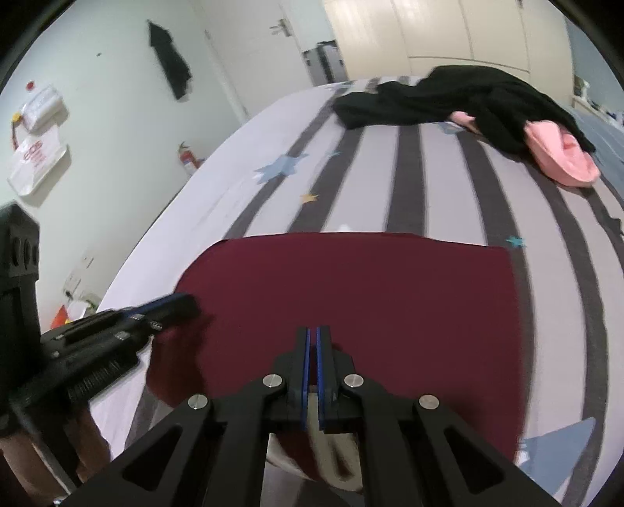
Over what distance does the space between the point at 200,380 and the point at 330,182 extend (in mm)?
264

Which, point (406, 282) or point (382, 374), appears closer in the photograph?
point (382, 374)

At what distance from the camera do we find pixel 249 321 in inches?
6.83

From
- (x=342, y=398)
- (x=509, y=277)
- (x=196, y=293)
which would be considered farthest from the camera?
(x=196, y=293)

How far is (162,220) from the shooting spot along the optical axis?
0.423 meters

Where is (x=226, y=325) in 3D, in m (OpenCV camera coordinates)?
(-0.066, 0.041, 0.177)

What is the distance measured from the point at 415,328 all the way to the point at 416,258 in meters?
0.055

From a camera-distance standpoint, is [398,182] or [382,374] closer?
[382,374]

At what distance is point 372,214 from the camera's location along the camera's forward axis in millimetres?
236

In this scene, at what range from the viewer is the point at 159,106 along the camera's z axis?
124.5 cm

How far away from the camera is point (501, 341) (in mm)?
114

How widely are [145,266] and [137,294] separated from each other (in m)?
0.063

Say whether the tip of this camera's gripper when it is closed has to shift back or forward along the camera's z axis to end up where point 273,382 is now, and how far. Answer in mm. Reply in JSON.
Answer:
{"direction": "back", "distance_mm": 53}

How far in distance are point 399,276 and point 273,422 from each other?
0.426ft

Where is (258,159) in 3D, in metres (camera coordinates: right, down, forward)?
(-0.103, -0.220, 0.424)

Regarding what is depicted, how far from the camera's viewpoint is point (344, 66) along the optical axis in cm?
103.2

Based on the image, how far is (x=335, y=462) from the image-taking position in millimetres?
103

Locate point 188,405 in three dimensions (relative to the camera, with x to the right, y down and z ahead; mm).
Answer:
(-39, 43, 61)

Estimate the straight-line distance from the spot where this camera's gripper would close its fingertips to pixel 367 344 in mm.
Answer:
36

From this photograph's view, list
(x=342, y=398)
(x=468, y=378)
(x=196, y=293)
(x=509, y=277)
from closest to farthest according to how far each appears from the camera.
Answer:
(x=342, y=398) → (x=468, y=378) → (x=509, y=277) → (x=196, y=293)

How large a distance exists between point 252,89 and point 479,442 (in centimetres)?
252.6

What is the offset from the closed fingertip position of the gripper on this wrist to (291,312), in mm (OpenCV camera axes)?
(-15, -8, 39)

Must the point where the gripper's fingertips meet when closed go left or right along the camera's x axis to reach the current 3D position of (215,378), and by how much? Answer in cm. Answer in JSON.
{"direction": "left", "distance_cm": 7.2}

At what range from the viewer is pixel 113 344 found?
0.073 meters

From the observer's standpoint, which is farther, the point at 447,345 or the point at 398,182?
the point at 398,182

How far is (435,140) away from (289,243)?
288 mm

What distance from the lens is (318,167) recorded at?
32.8 cm
